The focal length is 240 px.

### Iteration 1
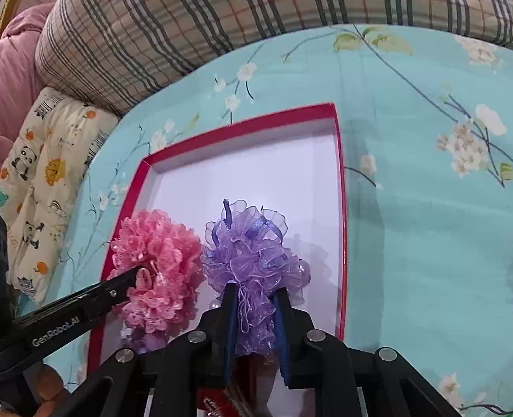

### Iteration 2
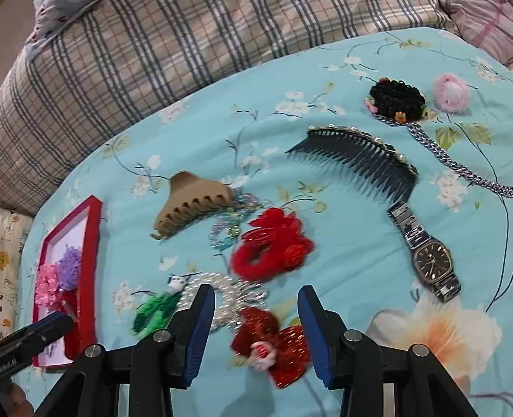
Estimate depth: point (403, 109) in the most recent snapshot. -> about 19.8 centimeters
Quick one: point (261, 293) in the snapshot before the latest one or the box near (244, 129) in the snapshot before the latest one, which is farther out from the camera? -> the box near (244, 129) in the snapshot before the latest one
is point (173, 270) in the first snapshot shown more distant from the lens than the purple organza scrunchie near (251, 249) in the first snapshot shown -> yes
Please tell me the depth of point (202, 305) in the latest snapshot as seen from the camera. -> about 9.6 centimeters
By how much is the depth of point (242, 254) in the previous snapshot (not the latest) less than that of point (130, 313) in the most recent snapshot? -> 10.9 centimeters
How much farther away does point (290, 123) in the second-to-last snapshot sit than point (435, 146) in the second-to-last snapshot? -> about 4.8 centimeters
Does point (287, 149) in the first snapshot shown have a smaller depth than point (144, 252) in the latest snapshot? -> yes
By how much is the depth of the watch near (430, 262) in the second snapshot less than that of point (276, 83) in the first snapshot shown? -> 8.4 centimeters
